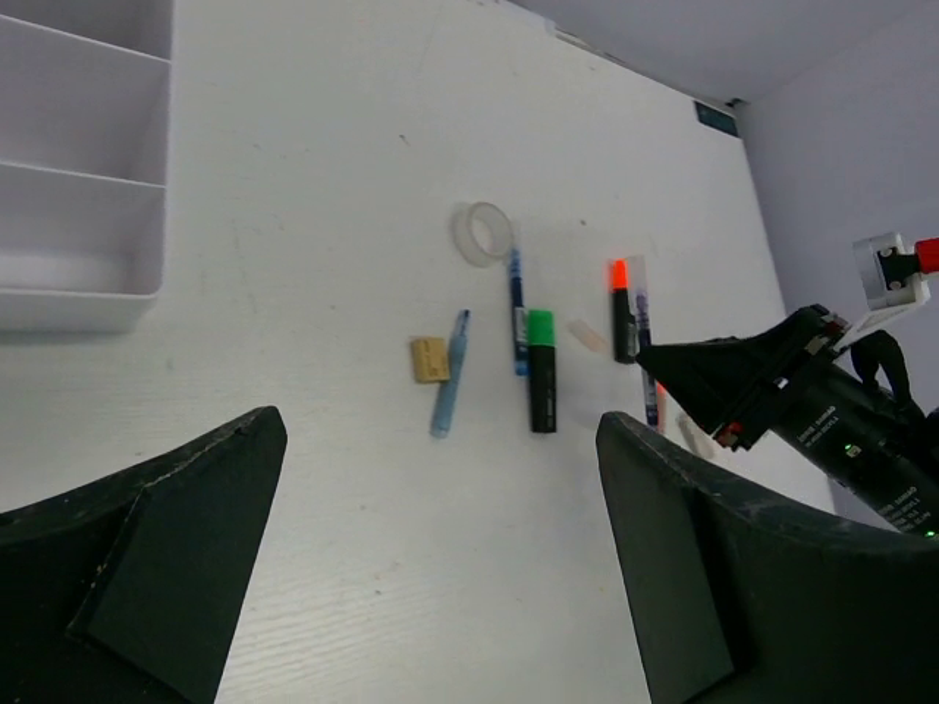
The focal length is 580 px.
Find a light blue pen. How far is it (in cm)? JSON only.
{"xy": [445, 407], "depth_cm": 42.7}
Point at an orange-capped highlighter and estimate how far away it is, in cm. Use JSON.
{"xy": [624, 321], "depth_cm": 56.3}
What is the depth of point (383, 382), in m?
0.411
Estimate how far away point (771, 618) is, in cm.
6.6
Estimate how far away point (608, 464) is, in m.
0.139
